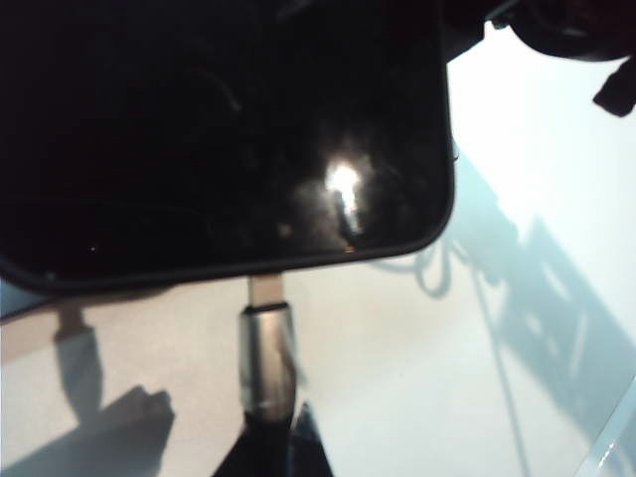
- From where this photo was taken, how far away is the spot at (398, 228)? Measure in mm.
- 83 millimetres
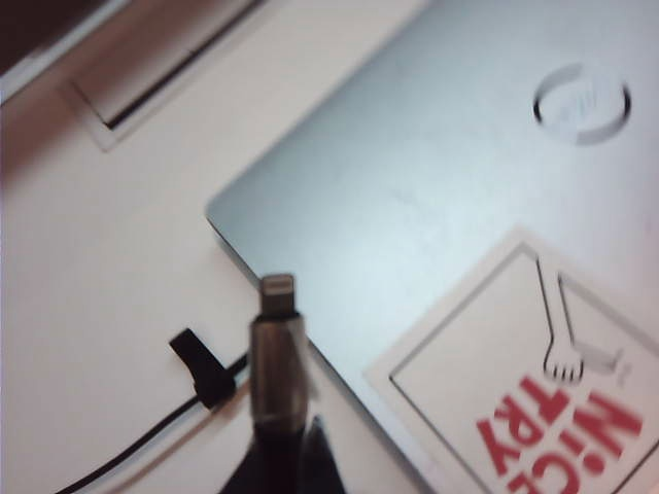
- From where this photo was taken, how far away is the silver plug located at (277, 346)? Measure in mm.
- 74 millimetres
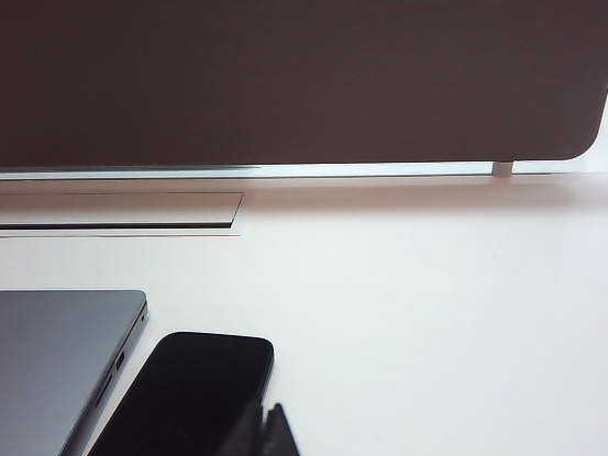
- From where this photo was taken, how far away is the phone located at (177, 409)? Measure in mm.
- 285 millimetres
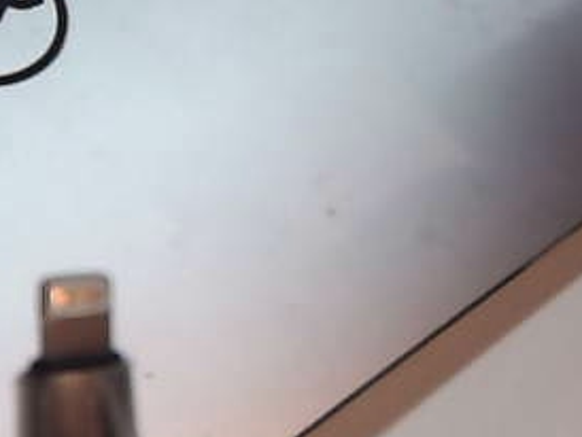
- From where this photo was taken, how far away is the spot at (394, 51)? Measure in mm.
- 244 millimetres
